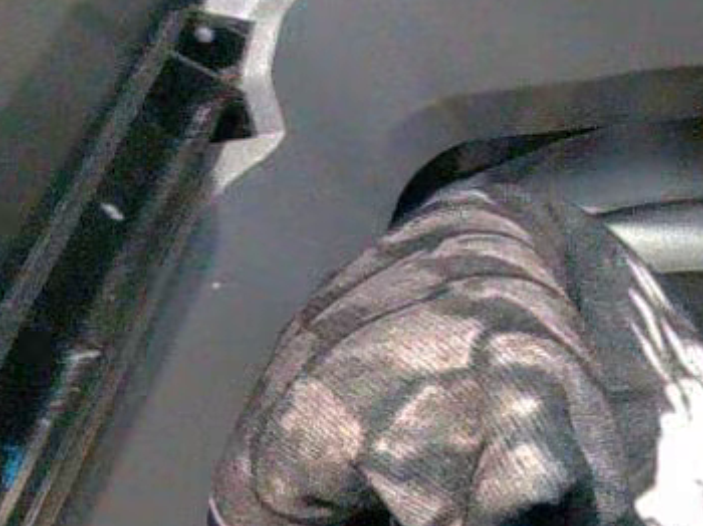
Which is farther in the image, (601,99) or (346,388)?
(601,99)

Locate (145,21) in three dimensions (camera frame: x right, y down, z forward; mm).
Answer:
(-66, -78, 271)

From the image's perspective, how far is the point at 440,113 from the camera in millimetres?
301

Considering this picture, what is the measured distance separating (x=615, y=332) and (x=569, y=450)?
57 mm

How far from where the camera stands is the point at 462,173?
1.085ft

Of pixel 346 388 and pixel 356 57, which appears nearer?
pixel 346 388

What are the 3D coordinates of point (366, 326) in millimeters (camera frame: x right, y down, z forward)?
(2, 7, 94)

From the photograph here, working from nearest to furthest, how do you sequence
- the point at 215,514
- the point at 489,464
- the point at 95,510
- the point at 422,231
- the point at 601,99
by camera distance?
the point at 489,464, the point at 215,514, the point at 422,231, the point at 95,510, the point at 601,99

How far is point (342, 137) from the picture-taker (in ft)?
0.952

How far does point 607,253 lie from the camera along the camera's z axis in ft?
0.435

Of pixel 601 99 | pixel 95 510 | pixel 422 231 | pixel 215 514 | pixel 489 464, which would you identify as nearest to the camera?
pixel 489 464

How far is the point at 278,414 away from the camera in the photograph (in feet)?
0.291

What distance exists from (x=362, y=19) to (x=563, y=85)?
7.2 cm

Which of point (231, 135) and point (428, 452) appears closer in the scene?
point (428, 452)

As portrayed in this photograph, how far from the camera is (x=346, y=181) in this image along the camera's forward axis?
295 mm

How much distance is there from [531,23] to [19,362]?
19.0 centimetres

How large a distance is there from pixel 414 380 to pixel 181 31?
0.226m

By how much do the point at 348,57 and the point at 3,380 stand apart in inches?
5.96

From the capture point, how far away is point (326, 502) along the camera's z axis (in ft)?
0.266

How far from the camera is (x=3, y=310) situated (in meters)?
0.233

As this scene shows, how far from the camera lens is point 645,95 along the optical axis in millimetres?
273

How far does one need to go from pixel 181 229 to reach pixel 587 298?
165 mm

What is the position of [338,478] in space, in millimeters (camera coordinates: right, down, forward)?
(-1, 21, 79)
